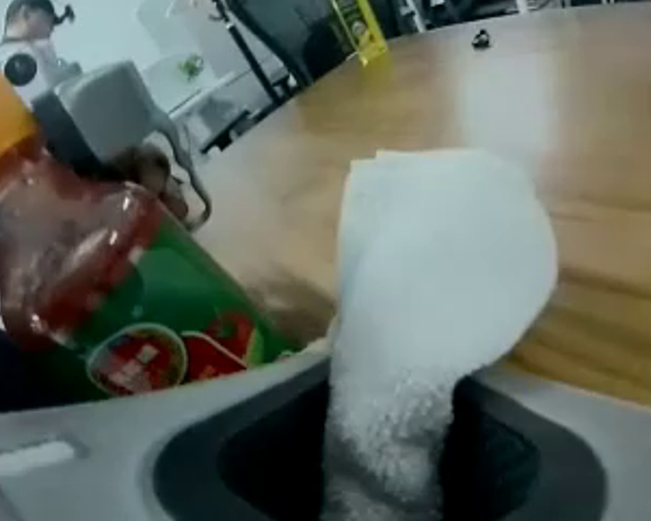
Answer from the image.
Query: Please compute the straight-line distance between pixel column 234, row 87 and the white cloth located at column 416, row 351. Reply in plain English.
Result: Pixel column 234, row 87 and the white cloth located at column 416, row 351 sit about 84.8 inches from each other.
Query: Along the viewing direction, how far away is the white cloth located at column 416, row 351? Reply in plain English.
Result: From where the picture was taken, the white cloth located at column 416, row 351 is about 3.3 inches away.
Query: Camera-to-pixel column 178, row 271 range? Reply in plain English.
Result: In camera coordinates, pixel column 178, row 271 has a depth of 4.0 inches.
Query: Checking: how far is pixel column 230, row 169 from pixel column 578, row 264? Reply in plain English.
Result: The estimated distance from pixel column 578, row 264 to pixel column 230, row 169 is 15.1 inches.
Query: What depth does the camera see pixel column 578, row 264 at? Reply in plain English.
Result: The range from the camera to pixel column 578, row 264 is 4.4 inches.
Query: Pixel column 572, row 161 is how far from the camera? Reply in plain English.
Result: In this image, the depth of pixel column 572, row 161 is roughly 5.6 inches.
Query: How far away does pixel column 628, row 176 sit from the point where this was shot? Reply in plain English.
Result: Pixel column 628, row 176 has a depth from the camera of 4.6 inches.
